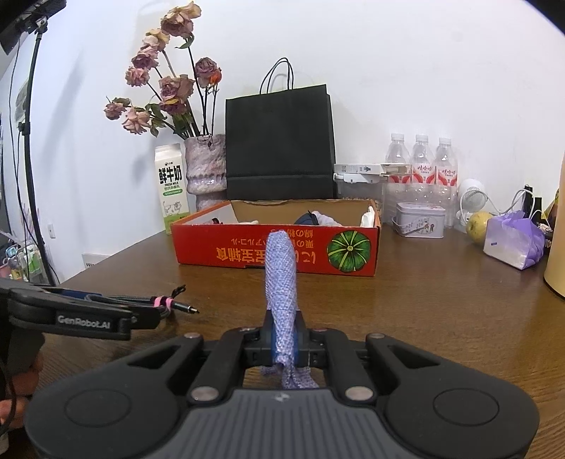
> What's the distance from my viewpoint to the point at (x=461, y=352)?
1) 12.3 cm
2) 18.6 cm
2)
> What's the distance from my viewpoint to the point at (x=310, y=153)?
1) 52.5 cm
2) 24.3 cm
1)
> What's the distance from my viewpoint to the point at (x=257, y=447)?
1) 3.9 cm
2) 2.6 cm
1)
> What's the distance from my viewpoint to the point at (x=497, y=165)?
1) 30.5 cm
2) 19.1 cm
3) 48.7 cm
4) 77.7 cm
3)
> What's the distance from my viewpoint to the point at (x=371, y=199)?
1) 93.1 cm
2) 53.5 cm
2)
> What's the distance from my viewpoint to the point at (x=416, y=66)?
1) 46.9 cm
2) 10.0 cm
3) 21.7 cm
1)
